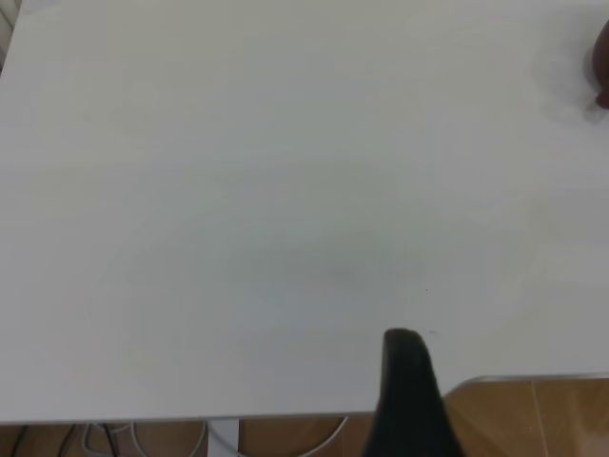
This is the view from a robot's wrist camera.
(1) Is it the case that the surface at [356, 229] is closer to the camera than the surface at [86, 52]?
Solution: Yes.
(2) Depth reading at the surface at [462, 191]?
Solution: 0.536m.
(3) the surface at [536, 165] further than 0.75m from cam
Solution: No.
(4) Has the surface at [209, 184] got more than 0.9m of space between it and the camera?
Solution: No.
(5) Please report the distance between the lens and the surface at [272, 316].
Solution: 0.492m.
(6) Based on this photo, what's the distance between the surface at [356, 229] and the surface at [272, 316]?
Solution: 0.109m.
